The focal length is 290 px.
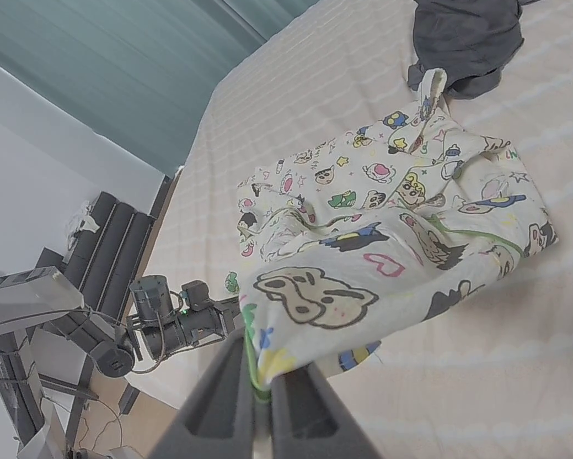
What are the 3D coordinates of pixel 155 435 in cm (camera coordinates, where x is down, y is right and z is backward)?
(104.1, -60.4, -118.5)

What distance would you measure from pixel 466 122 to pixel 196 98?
6.272 feet

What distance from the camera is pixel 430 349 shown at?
0.987 ft

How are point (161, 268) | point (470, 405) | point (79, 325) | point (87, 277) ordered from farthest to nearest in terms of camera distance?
point (87, 277)
point (161, 268)
point (79, 325)
point (470, 405)

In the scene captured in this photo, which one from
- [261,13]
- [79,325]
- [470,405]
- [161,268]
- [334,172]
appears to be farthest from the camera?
[261,13]

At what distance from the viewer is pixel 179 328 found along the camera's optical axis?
424mm

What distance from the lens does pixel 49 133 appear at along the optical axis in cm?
180.5

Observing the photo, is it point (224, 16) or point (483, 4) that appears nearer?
point (483, 4)

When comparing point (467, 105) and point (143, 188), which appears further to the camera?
point (143, 188)

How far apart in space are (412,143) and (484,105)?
0.127m

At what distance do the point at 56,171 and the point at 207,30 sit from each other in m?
1.687

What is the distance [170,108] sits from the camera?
1939mm

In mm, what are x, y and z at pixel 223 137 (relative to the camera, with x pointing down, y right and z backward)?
(-339, -233, -1011)

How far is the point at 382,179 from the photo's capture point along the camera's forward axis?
17.01 inches

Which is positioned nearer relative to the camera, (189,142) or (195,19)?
(195,19)

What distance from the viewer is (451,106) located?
15.56 inches

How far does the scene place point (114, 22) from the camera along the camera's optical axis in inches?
51.00

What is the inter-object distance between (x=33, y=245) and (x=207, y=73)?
6.166ft

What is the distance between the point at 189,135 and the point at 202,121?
1005 mm

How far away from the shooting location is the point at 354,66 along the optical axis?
629 mm

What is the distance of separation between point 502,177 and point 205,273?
0.605m

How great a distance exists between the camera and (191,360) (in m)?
0.567

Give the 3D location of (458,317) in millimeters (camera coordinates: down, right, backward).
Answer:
(101, 189, -293)
